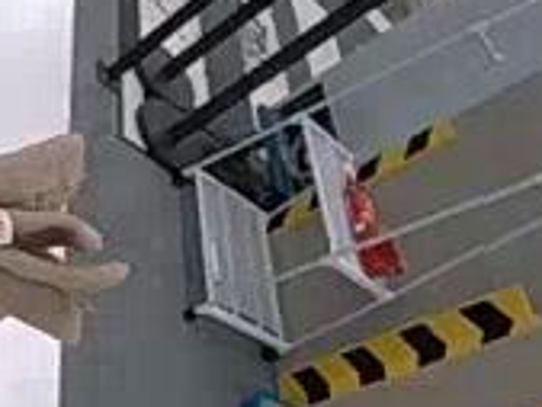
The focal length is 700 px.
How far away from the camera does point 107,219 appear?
1962mm

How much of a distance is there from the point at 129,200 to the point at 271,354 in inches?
27.17

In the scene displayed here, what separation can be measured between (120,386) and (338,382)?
0.774 m

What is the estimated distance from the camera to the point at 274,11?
4300 millimetres

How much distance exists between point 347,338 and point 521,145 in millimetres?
752

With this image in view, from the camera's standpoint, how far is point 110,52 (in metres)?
2.401

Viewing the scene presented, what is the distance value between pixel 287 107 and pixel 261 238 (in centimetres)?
65.3

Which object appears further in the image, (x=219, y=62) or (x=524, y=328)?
(x=219, y=62)

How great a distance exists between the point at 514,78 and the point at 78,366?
156.8 centimetres

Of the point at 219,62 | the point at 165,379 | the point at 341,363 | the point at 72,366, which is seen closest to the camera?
the point at 72,366

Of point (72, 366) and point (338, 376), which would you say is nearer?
point (72, 366)

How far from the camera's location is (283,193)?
2667 millimetres

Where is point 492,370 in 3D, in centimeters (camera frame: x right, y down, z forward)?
(63.8, 49.4, 219.1)

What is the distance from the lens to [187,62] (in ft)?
8.277

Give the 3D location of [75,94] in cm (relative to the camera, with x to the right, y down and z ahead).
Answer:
(-61.5, -34.3, 212.1)

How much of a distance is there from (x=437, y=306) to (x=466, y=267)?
0.440 feet

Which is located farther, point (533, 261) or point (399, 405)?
point (399, 405)

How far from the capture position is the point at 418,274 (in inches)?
83.79

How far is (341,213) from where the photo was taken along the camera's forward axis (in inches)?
81.88

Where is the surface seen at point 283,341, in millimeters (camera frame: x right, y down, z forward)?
(32, 443, 2277)

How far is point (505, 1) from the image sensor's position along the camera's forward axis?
2.456 meters

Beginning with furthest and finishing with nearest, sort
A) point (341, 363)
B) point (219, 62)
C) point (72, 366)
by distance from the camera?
point (219, 62), point (341, 363), point (72, 366)

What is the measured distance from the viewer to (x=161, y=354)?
74.36 inches
